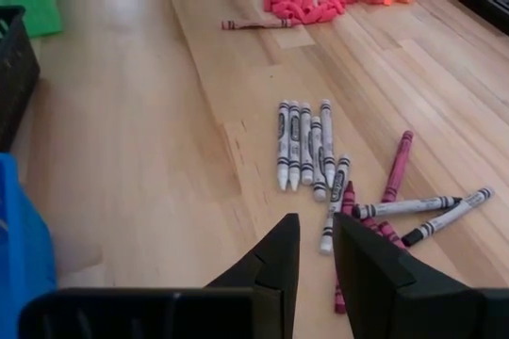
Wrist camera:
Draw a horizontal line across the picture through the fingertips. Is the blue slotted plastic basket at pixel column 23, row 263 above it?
No.

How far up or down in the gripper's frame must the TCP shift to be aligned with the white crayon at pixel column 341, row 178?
The up/down move of the end effector in its own frame that lines it up with the white crayon at pixel column 341, row 178 is 2.8 centimeters down.

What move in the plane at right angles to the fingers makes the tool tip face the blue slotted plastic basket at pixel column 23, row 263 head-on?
Shift 12.0 centimeters to the left and 2.3 centimeters down.

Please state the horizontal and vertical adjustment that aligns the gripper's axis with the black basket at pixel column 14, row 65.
Approximately 21.7 centimeters to the left and 5.0 centimeters up.

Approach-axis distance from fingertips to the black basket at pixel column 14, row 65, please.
14.4 centimeters in the pointing direction.

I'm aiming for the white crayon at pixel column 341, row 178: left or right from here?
Should be right.

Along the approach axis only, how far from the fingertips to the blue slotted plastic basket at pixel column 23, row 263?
Roughly 0.7 centimeters.

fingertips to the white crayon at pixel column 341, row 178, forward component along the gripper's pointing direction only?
11.2 centimeters more.

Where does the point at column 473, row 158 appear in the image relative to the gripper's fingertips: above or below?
In the image, the point at column 473, row 158 is above the gripper's fingertips.

